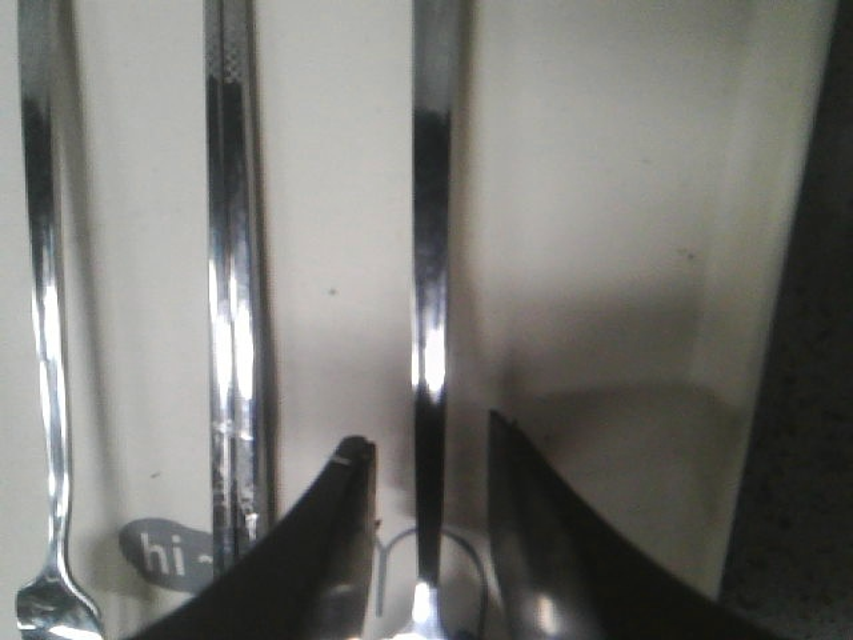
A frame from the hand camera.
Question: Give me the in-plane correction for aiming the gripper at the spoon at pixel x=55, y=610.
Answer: left 86 mm; down 46 mm

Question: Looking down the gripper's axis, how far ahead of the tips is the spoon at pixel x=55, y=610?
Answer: 17 mm

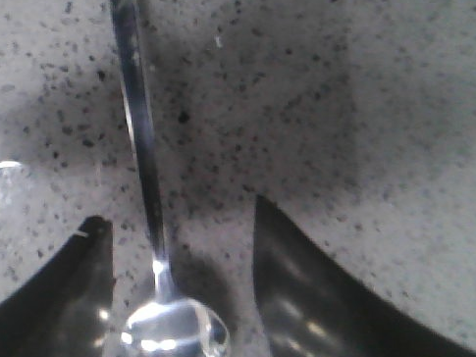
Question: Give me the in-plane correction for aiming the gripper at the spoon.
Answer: left 4 mm; down 51 mm

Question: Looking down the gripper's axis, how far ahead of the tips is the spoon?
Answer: 28 mm

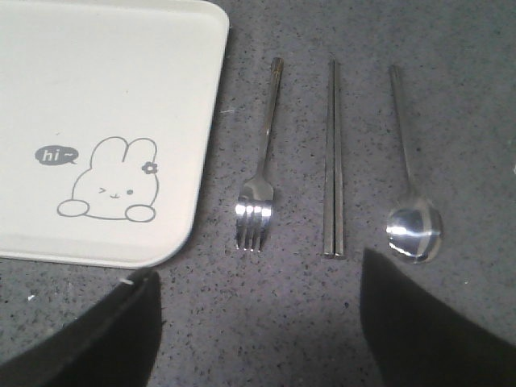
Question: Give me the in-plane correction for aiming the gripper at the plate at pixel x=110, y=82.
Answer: left 128 mm; up 33 mm

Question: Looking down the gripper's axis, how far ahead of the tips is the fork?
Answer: 156 mm

